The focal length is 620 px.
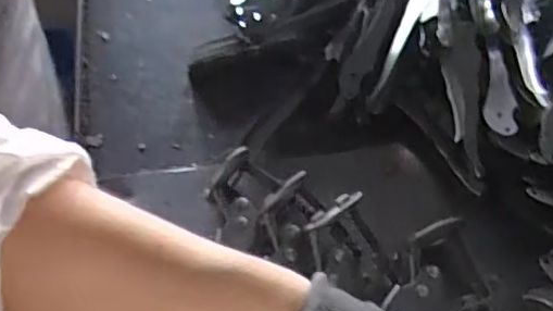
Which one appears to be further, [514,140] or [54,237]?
[514,140]

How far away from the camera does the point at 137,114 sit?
0.54m

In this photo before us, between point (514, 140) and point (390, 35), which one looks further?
point (390, 35)

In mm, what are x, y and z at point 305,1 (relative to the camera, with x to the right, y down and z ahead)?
(27, -136, 549)

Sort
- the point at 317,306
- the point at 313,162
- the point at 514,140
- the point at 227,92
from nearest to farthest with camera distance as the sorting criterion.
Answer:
the point at 317,306
the point at 514,140
the point at 313,162
the point at 227,92

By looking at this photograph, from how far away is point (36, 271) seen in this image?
25.8cm

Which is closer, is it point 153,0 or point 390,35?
point 390,35

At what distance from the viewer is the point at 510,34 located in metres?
0.48

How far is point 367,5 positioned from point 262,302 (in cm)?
35.9

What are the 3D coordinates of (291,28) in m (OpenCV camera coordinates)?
(0.014, -0.112, 0.550)

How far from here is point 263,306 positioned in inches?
9.86

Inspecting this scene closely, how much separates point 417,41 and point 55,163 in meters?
0.31

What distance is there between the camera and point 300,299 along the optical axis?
250 millimetres

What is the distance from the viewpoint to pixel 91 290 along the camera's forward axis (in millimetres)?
259

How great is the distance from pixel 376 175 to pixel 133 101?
222mm

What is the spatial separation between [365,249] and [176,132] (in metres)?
0.20

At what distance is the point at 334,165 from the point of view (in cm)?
48.5

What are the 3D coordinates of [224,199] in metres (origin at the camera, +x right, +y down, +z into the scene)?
(-0.036, 0.031, 0.441)

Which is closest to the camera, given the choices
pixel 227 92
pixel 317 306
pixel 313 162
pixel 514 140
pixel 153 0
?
pixel 317 306

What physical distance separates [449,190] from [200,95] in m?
0.23

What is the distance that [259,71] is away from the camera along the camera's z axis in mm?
543

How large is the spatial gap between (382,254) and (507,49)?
0.21 meters

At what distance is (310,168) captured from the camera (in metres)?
0.48
